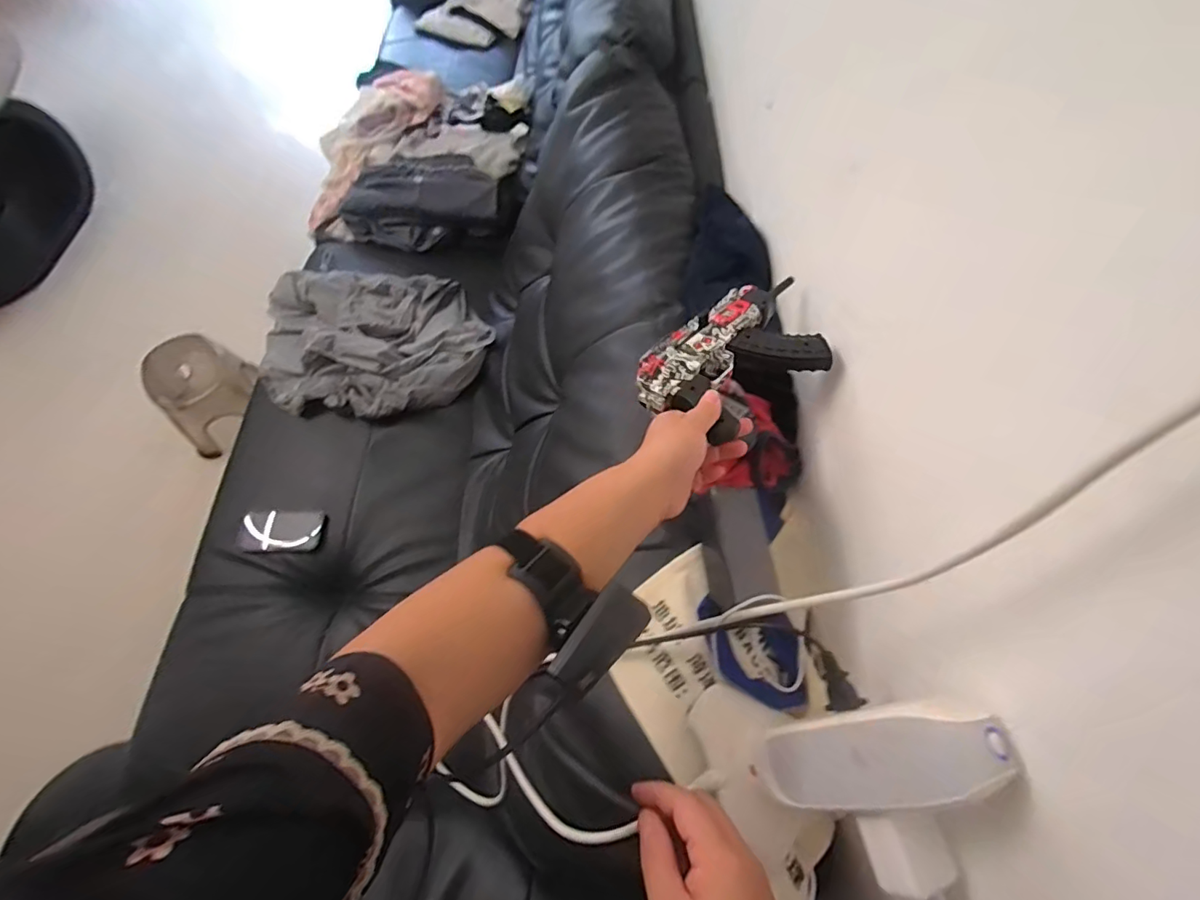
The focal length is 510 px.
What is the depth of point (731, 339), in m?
0.488
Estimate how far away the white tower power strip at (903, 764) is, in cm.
34.1
